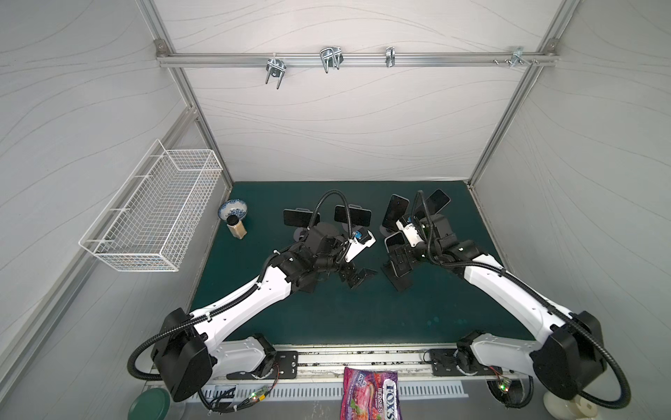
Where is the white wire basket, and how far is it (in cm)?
(149, 221), 69.9 cm
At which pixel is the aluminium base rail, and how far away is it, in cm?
(278, 362), 75.0 cm
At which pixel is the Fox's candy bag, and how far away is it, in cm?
(367, 395), 68.4 cm
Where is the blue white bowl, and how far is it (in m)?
(237, 207), 1.110 m
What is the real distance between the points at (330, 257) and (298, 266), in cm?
10.2
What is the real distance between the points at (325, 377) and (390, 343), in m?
0.22
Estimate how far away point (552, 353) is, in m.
0.42
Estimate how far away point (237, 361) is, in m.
0.55
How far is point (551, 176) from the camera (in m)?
0.82
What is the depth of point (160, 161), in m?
0.75
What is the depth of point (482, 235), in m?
1.07
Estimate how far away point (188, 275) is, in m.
0.93
